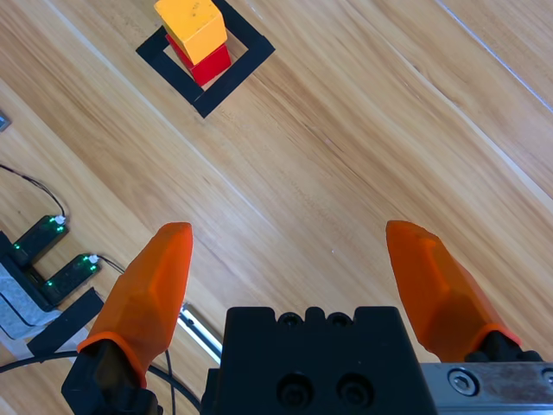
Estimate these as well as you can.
> Distance of the yellow block at pixel (192, 17) from the lens in centimetres? No need to be exact.
27 cm
> Between the yellow block at pixel (192, 17) and the red block at pixel (208, 60), what's the distance in centimetres? No need to be exact.
5 cm
> Tell me the distance from the camera to the red block at pixel (208, 60). Answer in centimetres. No need to be exact.
31 cm
> From where this photo was taken, how far away is the point at (494, 201) in centimetres? No need to be exact.
34 cm
> Is the separation between the point at (333, 220) and the camera under 83 cm?
yep
> Checking: how far is the point at (245, 35) from the point at (203, 148) in centimetres? No need to be exact.
12 cm
> Estimate how far from the lens the point at (227, 260) is. Answer in centimetres. No need to be exact.
34 cm
> How much distance separates the camera from the point at (408, 199) in centimetres? No need to be exact.
34 cm
